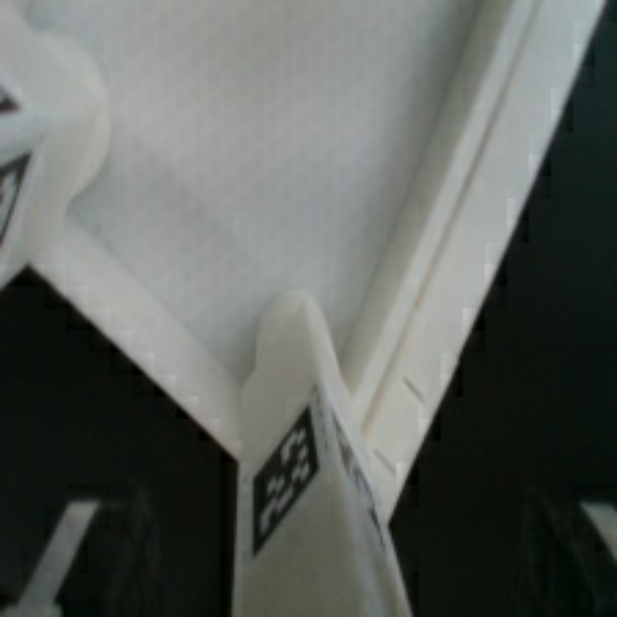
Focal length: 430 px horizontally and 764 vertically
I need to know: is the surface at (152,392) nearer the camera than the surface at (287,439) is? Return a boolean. false
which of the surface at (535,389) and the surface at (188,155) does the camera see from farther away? the surface at (535,389)
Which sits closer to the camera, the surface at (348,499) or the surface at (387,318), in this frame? the surface at (348,499)
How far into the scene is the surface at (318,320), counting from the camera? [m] 0.165 m
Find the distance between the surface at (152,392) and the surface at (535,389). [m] 0.178 m
